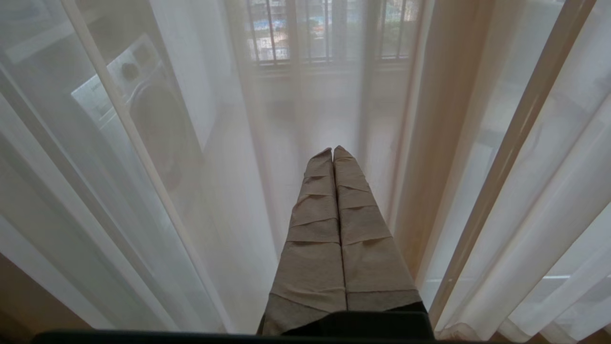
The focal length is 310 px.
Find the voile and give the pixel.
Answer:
(214, 191)

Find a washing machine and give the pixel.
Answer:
[143, 110]

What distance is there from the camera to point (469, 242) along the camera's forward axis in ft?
1.90
